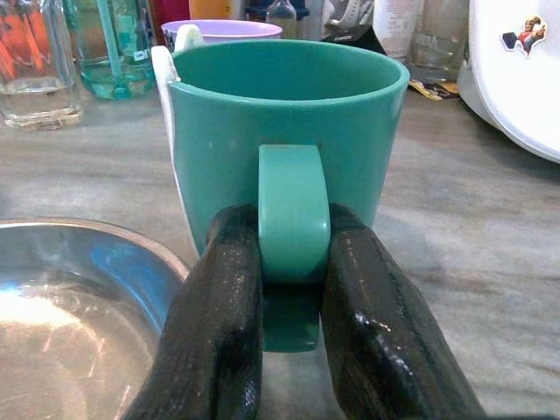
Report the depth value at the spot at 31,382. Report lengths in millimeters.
Somewhere near 121 mm.
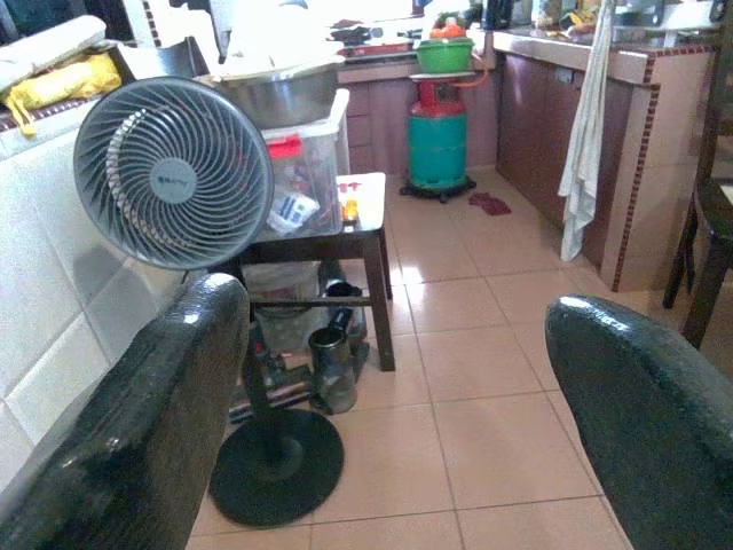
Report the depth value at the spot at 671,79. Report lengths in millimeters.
Somewhere near 1146 mm.
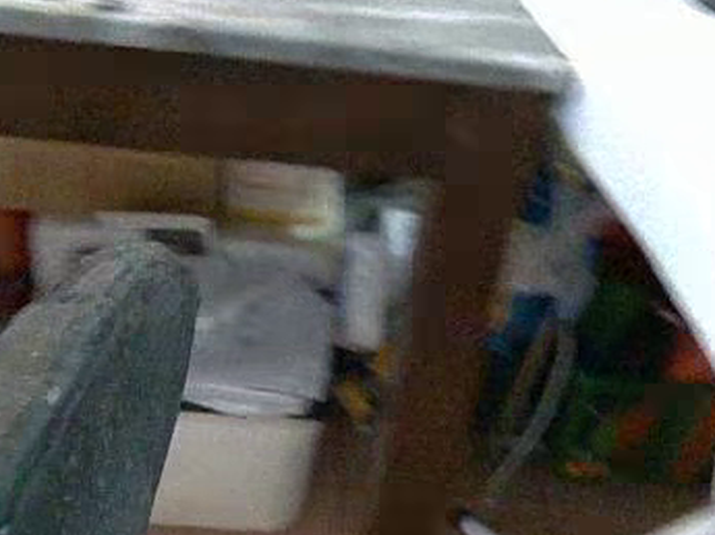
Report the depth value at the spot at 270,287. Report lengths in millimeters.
Somewhere near 1039 mm.
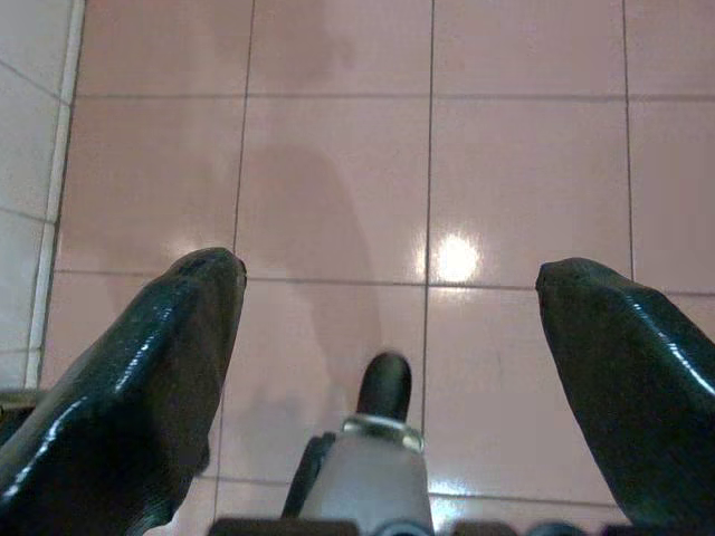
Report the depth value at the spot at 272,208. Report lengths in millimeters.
Somewhere near 699 mm.
